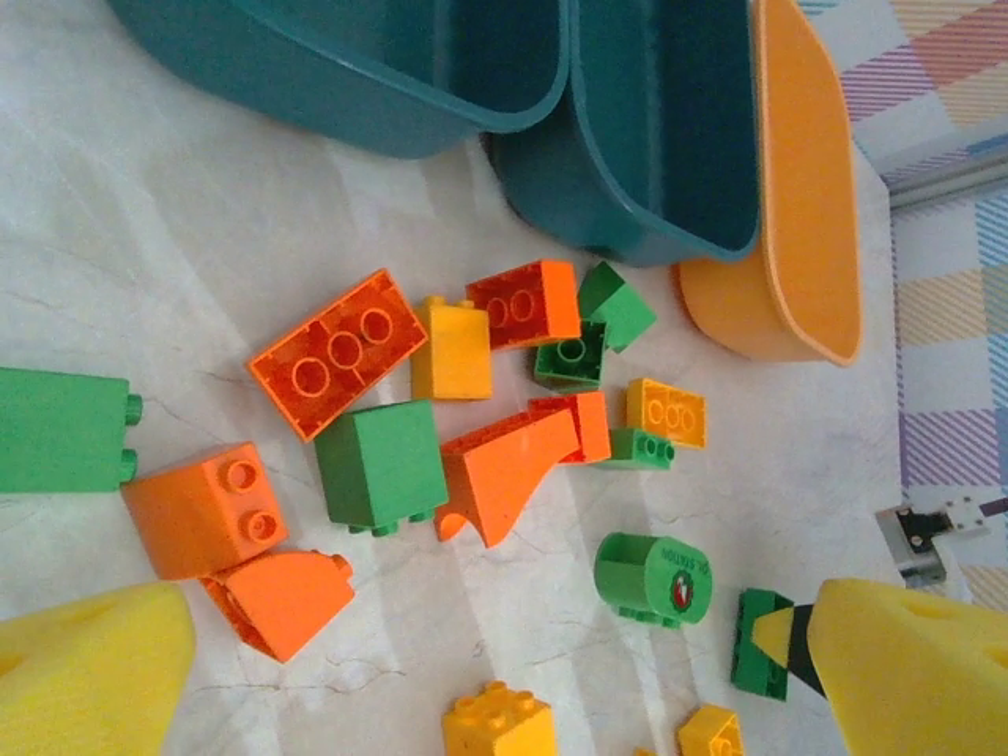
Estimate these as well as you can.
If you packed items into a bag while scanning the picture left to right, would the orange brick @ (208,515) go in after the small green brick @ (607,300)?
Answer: No
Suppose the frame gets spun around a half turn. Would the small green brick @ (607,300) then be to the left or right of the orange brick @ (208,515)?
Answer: Left
